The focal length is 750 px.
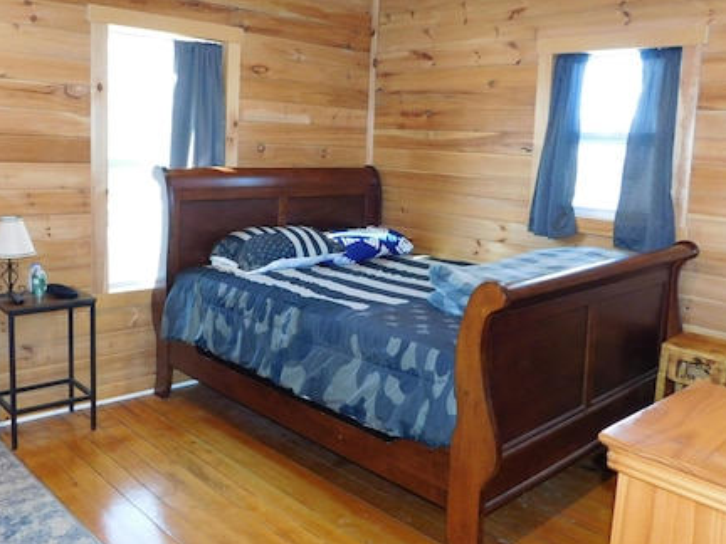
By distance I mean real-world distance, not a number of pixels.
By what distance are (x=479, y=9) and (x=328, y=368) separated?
95.0 inches

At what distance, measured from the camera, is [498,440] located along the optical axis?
242 cm

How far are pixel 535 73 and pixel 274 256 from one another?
1.71m

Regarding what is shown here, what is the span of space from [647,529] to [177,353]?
10.5 ft

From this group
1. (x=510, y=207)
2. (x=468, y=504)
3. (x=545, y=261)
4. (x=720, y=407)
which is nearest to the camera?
(x=720, y=407)

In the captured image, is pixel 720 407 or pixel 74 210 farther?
pixel 74 210

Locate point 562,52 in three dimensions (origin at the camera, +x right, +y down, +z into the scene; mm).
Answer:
(1035, -1141, 3836)

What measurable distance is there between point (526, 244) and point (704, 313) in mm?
985

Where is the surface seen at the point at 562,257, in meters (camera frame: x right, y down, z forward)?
(0.88, -0.06, 3.29)

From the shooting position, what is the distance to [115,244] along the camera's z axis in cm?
396

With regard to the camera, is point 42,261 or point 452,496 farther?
point 42,261

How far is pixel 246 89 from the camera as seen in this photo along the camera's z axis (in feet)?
13.8

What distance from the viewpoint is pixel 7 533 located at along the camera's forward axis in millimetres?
2675

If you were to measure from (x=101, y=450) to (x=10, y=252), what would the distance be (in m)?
0.96

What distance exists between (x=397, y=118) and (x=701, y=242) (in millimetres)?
2074

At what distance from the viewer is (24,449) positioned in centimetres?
336

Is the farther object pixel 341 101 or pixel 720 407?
pixel 341 101

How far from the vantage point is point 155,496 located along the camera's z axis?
2981 millimetres

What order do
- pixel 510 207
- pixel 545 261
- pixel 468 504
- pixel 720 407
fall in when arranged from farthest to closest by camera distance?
pixel 510 207
pixel 545 261
pixel 468 504
pixel 720 407

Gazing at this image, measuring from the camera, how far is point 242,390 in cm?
350

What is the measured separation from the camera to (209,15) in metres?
3.98

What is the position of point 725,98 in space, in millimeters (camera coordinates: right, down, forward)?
(1612, -775, 3295)

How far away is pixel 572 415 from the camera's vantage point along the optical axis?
2.85 m
